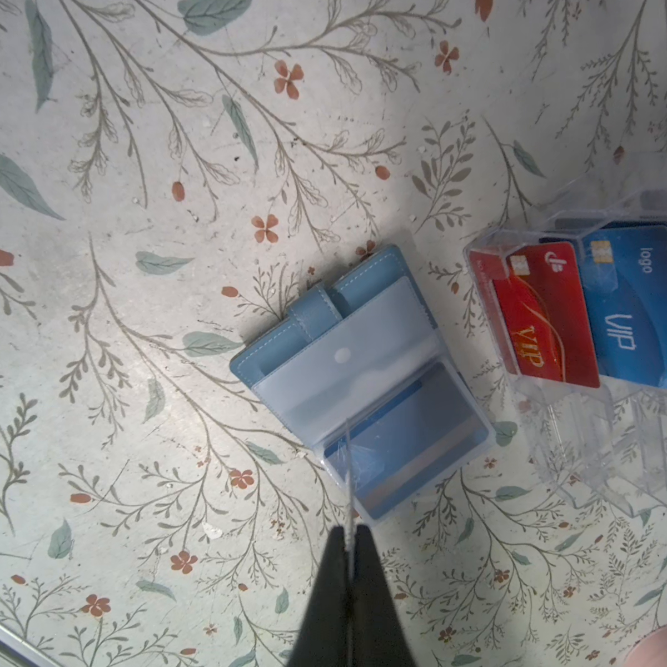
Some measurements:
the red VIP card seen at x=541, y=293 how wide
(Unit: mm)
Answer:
approx. 43 mm
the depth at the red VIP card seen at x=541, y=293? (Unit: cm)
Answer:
approx. 19.6 cm
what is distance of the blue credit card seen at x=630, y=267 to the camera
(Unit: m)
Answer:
approx. 0.168 m
